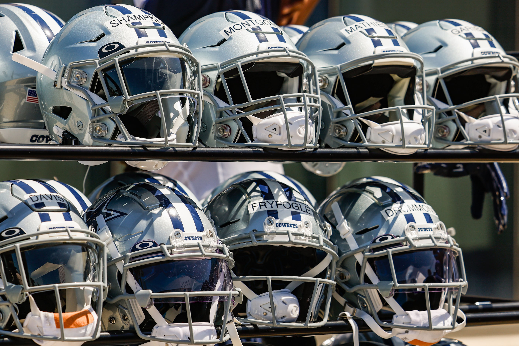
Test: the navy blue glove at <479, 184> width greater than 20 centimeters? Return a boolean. False
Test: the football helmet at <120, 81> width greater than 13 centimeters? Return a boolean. True
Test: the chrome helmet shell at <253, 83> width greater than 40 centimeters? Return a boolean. False
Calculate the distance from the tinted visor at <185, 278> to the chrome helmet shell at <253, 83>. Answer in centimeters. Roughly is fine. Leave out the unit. 39
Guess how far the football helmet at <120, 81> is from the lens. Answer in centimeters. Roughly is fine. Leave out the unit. 151
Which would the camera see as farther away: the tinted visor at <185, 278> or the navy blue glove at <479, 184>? navy blue glove
